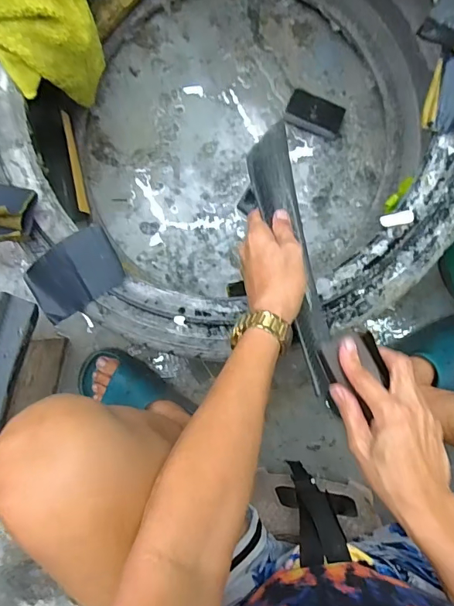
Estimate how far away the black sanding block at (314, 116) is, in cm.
66.7
